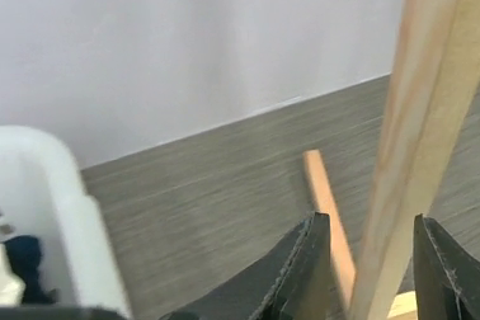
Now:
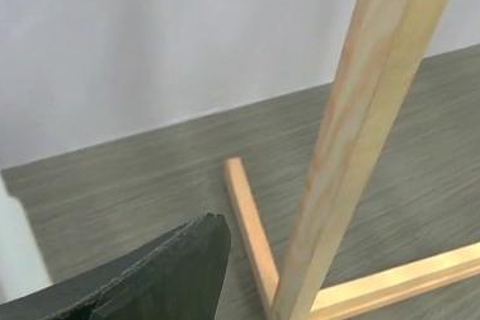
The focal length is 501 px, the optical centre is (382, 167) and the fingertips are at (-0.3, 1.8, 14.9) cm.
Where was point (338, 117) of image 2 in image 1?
[398, 113]
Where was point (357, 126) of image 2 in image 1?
[419, 123]
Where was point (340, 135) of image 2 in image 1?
[402, 133]
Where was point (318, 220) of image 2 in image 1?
[388, 224]
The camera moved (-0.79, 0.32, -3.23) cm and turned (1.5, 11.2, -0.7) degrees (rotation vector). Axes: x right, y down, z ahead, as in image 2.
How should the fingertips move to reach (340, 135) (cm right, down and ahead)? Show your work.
Same point in image 1: (402, 133)
Lens distortion: small
Without the rotation = (402, 133) rotated by (-1.5, -11.2, 0.7) degrees = (304, 146)
Disparity in x = 304 - 340 = -36 px
Pixels from centre = 304 - 382 = -78 px
Depth = (focal length * move right - pixels from centre * move ahead) / disparity = (501 * (-0.79) - (-78) * (-3.23)) / (-36) = (-395.79 - 251.94) / (-36) = -647.73 / (-36) = 18.0 cm
Right of the camera = (x - centre x) * depth / focal length = (340 - 382) * 18.0 / 501 = -1.5 cm
Down from the camera = (y - centre y) * depth / focal length = (135 - 167) * 18.0 / 501 = -1.1 cm
Offset = (right, down, depth) - fingertips = (-1.5, -1.1, 18.0) - (-0.3, 1.8, 14.9) = (-1.2, -2.9, 3.1) cm
Would the fingertips close on that exact spot? no
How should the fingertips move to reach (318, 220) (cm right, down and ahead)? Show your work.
Same point in image 1: (388, 224)
Lens distortion: small
Without the rotation = (388, 224) rotated by (-1.5, -11.2, 0.7) degrees = (288, 238)
Disparity in x = 288 - 318 = -30 px
Pixels from centre = 288 - 382 = -94 px
Depth = (focal length * move right - pixels from centre * move ahead) / disparity = (501 * (-0.79) - (-94) * (-3.23)) / (-30) = (-395.79 - 303.62) / (-30) = -699.41 / (-30) = 23.3 cm
Right of the camera = (x - centre x) * depth / focal length = (318 - 382) * 23.3 / 501 = -3.0 cm
Down from the camera = (y - centre y) * depth / focal length = (220 - 167) * 23.3 / 501 = 2.5 cm
Offset = (right, down, depth) - fingertips = (-3.0, 2.5, 23.3) - (-0.3, 1.8, 14.9) = (-2.7, 0.7, 8.4) cm
Would the fingertips close on that exact spot? no
